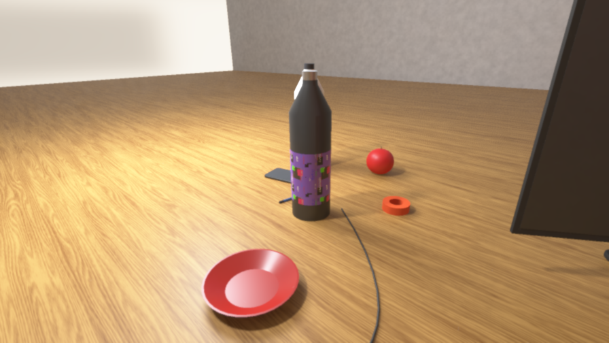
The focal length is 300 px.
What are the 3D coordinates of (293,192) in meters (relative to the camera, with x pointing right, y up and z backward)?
(-0.023, -0.045, -0.663)

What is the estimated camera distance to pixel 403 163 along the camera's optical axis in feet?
3.233

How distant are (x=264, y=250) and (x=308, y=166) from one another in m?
0.188

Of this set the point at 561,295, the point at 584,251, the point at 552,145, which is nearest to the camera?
the point at 552,145

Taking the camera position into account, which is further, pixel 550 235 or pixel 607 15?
pixel 550 235

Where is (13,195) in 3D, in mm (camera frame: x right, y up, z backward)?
(-778, -64, -813)

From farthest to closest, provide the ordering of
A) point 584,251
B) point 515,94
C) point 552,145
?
point 515,94
point 584,251
point 552,145

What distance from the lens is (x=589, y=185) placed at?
434 mm

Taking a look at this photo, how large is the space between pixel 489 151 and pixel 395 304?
865 millimetres

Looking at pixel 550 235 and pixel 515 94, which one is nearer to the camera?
pixel 550 235

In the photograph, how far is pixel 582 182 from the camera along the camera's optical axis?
0.435 m

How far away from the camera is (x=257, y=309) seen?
0.431 meters

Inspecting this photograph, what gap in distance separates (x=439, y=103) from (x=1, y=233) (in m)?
2.106

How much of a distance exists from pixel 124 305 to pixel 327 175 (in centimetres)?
41.9

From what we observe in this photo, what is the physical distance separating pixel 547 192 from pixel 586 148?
0.076 metres

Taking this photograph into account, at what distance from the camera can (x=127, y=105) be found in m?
2.136

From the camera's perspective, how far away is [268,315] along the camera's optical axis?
435mm

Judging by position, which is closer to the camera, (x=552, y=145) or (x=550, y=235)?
(x=552, y=145)

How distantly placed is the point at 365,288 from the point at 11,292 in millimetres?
562

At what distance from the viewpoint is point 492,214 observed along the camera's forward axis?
68.4cm

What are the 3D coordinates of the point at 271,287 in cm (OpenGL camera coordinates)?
(-5.2, -18.3, -48.0)

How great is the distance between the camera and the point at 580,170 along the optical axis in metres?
0.430

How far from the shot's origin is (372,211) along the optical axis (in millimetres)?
701
